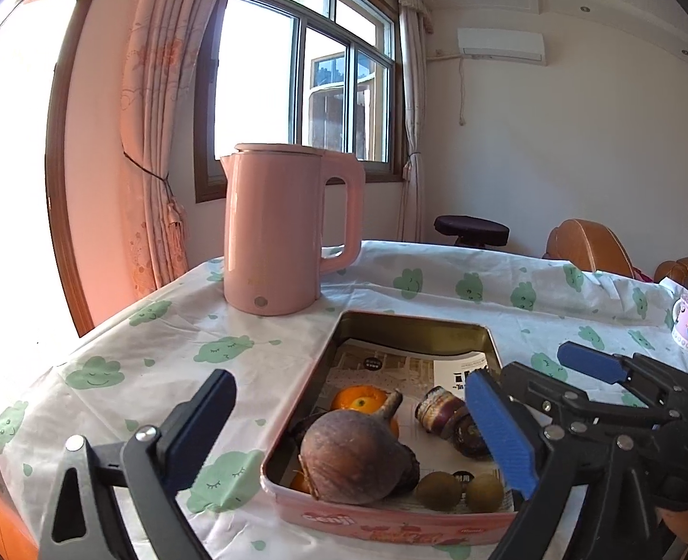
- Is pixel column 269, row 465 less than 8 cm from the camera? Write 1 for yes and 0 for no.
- 0
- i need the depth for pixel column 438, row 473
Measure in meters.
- It's 0.141 m away.
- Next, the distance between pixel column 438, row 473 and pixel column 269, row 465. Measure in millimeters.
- Straight line: 100 mm.
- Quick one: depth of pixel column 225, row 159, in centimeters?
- 33.2 cm from the camera.
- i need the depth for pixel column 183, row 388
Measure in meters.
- About 0.222 m from the camera.
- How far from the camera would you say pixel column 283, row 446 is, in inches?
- Roughly 5.8 in.
